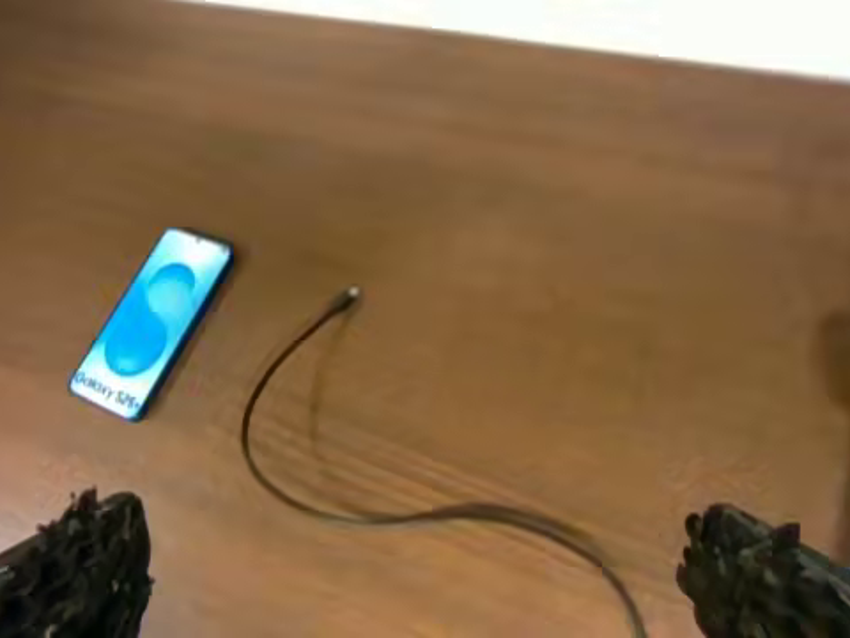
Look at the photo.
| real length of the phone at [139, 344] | 158 millimetres |
